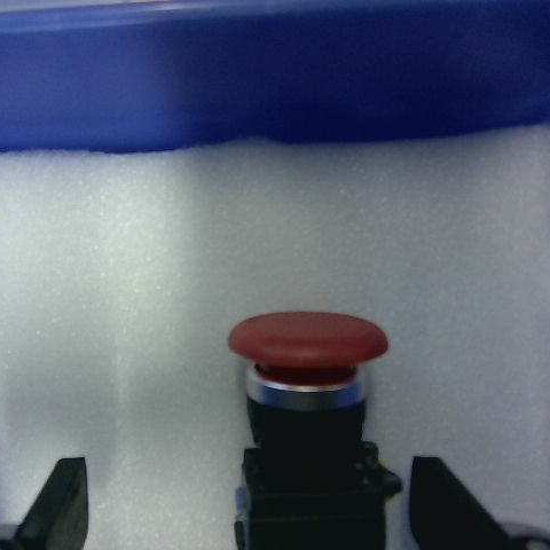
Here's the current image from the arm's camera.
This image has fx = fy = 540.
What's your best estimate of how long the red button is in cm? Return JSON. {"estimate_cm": 4.8}
